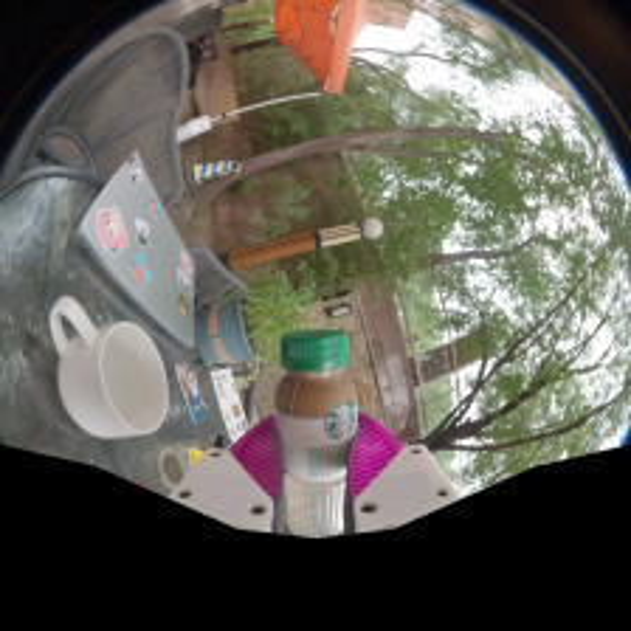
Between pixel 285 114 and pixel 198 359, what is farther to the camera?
pixel 285 114

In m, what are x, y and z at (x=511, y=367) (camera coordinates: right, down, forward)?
(3.261, 0.890, 3.044)

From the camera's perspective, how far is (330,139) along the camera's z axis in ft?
8.462

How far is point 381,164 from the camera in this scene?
291.8 cm

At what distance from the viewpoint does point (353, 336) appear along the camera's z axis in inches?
128.47

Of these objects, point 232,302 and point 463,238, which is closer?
point 232,302

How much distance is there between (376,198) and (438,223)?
92.6cm

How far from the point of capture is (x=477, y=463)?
3.119m

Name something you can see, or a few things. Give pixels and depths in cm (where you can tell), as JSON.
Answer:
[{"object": "orange parasol", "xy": [316, 29]}, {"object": "white mug", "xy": [108, 370]}, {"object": "small bottle", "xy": [316, 429]}, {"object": "grey table", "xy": [52, 226]}, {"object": "sticker-covered laptop", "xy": [136, 238], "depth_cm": 29.8}]

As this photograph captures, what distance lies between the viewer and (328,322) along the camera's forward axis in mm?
3239

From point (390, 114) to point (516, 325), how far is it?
12.914ft

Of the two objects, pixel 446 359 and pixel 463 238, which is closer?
pixel 463 238

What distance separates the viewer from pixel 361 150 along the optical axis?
2.854 meters

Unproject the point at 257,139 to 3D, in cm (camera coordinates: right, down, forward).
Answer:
(-83.0, -250.8, 280.6)

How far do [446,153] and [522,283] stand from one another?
2.448m

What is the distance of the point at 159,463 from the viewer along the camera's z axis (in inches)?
9.21

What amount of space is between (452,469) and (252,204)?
17.700 feet

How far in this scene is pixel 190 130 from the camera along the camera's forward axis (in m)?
1.958
